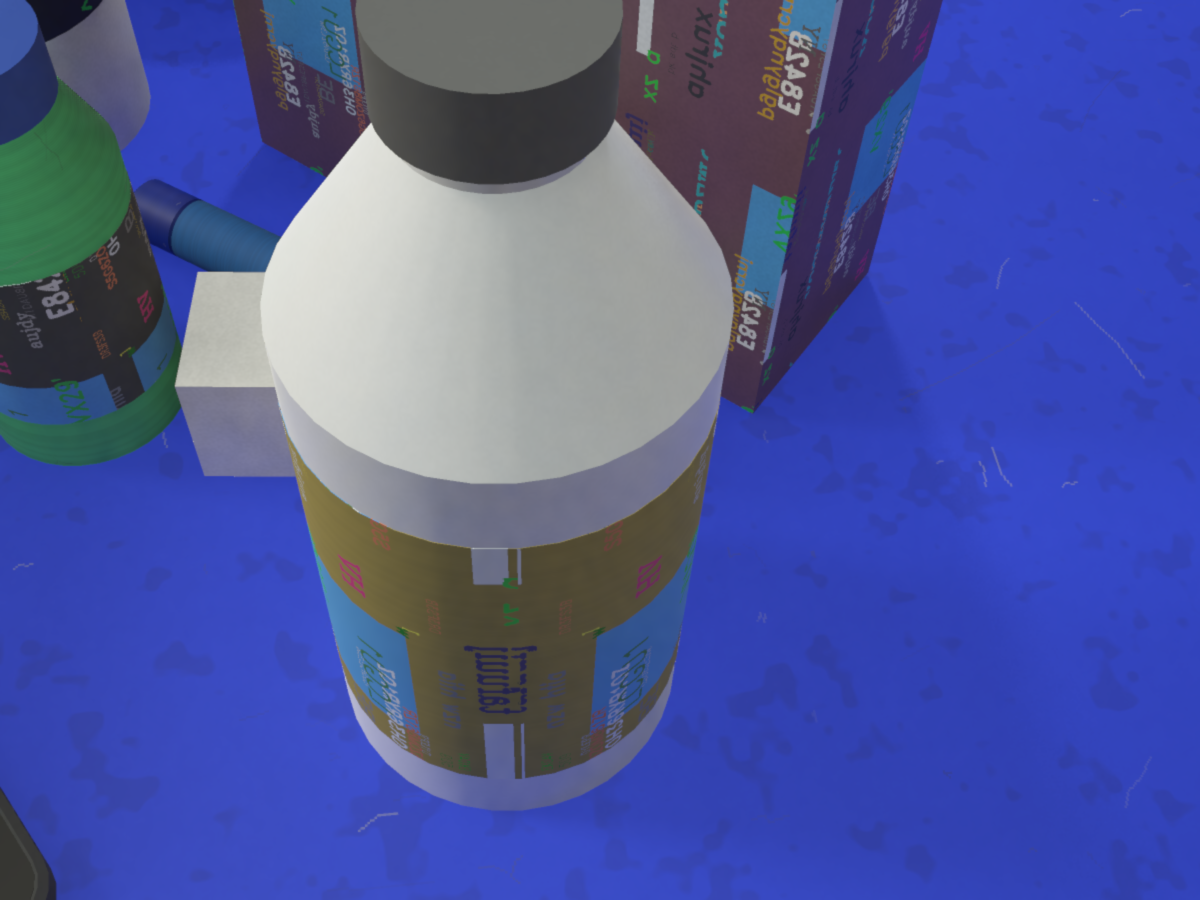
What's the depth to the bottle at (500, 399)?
6.8 in
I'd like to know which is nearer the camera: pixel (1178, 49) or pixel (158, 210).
pixel (158, 210)
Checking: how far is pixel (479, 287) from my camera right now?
6.6 in
